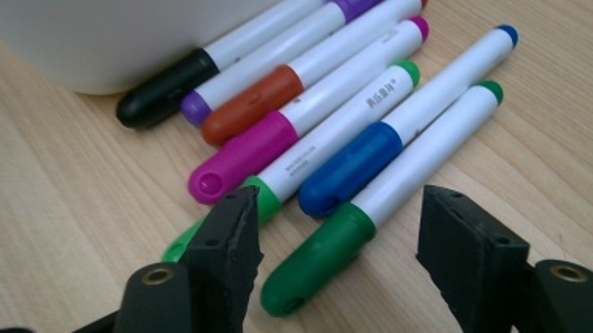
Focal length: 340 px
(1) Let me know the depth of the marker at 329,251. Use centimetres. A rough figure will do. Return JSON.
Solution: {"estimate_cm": 12}
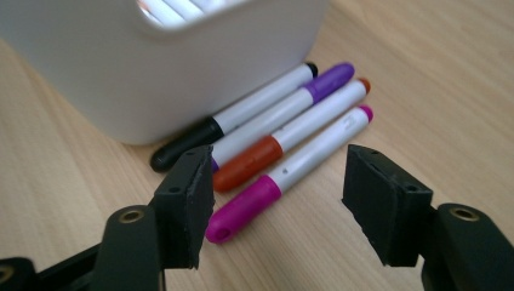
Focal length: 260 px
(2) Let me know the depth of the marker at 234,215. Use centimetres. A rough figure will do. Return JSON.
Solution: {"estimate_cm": 14}
